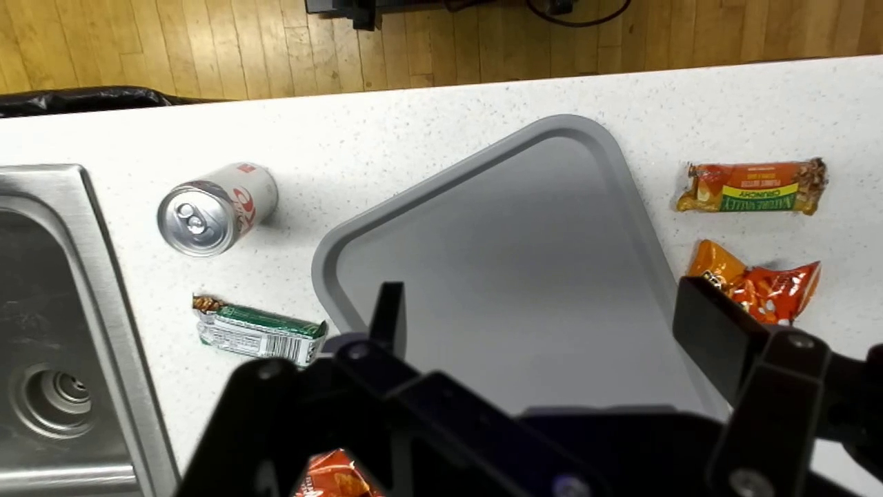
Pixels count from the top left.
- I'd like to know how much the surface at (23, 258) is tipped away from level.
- 2°
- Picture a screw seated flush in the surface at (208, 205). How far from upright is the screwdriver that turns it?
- 5°
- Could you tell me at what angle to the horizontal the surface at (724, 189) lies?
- 6°
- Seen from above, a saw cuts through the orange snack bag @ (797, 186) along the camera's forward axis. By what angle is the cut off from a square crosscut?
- 0°
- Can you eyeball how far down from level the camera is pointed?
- 72°
